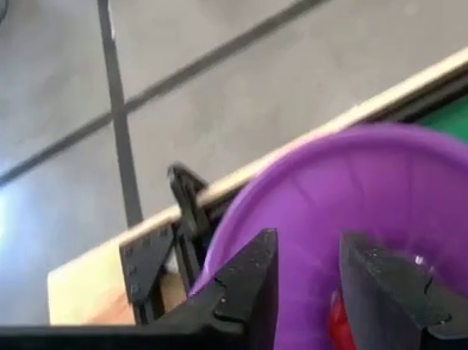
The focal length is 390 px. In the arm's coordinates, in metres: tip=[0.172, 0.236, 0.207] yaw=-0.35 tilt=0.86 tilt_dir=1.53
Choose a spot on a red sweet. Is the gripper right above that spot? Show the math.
Red sweet: pixel (338, 329)
Where the gripper would land: (385, 322)
Offset right in the image ≈ -0.028 m
Offset up in the image ≈ -0.006 m
Image right, in the arm's axes = (cos(yaw), sin(yaw)) = (cos(-0.35), sin(-0.35)) = (0.939, -0.343)
Image up, in the arm's axes = (-sin(yaw), cos(yaw)) = (0.343, 0.939)
Move = offset right × image right + offset up × image up = -0.028 × (0.939, -0.343) + (-0.006) × (0.343, 0.939) = (-0.028, 0.004) m
Target = tip + move = (0.172, 0.236) + (-0.028, 0.004) = (0.144, 0.240) m
Distance to move = √((-0.028)² + 0.004²) = 0.028 m
Lined up (within 0.02 m)? 0.028 ≥ 0.02, so no
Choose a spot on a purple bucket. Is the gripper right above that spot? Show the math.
Purple bucket: pixel (388, 181)
Where the gripper would land: (385, 322)
Offset right in the image ≈ 0.020 m
Offset up in the image ≈ 0.068 m
Image right, in the arm's axes = (cos(yaw), sin(yaw)) = (cos(-0.35), sin(-0.35)) = (0.939, -0.343)
Image up, in the arm's axes = (-sin(yaw), cos(yaw)) = (0.343, 0.939)
Move = offset right × image right + offset up × image up = 0.020 × (0.939, -0.343) + 0.068 × (0.343, 0.939) = (0.042, 0.057) m
Target = tip + move = (0.172, 0.236) + (0.042, 0.057) = (0.214, 0.293) m
Distance to move = √(0.042² + 0.057²) = 0.071 m
Lined up (within 0.02 m)? 0.071 ≥ 0.02, so no
